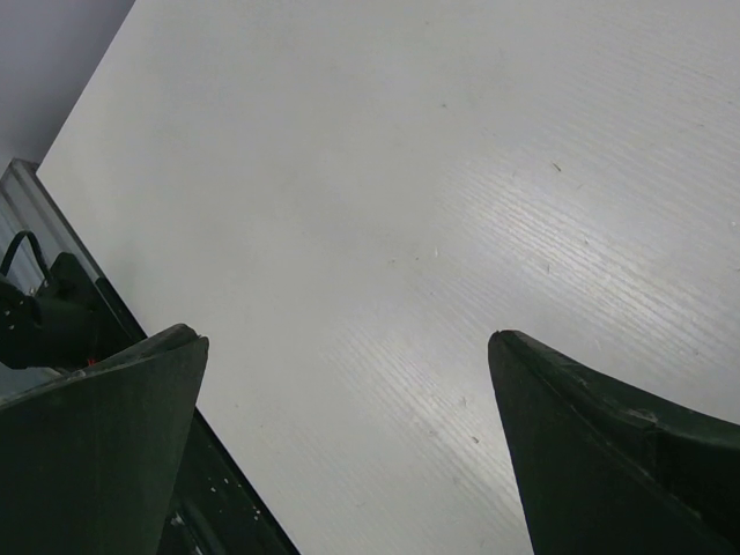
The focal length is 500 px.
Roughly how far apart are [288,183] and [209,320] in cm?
13.2

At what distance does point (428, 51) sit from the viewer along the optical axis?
0.358m

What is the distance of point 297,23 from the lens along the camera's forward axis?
42.4 cm

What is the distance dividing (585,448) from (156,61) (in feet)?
1.823

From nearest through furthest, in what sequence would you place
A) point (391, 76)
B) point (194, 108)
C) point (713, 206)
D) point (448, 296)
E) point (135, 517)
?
point (135, 517) → point (713, 206) → point (448, 296) → point (391, 76) → point (194, 108)

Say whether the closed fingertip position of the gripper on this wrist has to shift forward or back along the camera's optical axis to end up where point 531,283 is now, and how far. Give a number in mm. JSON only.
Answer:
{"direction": "forward", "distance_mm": 149}

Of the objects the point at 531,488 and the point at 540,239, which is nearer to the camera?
the point at 531,488

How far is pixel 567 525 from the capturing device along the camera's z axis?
0.097m

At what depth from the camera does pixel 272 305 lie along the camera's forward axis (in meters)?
0.385

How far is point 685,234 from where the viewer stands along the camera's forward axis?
266 mm

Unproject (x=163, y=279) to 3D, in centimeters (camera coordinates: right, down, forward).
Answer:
(-18.8, 0.2, 44.7)

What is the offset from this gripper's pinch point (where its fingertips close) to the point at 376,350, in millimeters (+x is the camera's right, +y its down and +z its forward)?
(12, 32, 188)

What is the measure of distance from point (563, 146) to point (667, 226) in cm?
7.5

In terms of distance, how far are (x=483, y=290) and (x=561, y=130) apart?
108 mm

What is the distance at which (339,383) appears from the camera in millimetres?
346

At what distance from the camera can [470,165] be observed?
32.9cm

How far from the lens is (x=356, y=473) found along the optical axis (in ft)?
1.079

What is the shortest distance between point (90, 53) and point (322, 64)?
1.204ft

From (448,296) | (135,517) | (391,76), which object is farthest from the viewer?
(391,76)

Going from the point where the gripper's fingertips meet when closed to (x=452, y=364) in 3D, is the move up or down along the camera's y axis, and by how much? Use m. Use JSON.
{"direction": "down", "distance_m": 0.037}

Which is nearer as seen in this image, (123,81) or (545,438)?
(545,438)

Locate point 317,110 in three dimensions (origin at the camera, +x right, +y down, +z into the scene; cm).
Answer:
(-4.2, -13.4, 39.7)

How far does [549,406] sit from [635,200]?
0.218 meters

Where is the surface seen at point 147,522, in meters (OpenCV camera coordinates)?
(-0.050, 0.054, 0.109)

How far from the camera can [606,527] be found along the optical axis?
0.082 meters

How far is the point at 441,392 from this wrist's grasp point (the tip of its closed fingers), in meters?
0.179
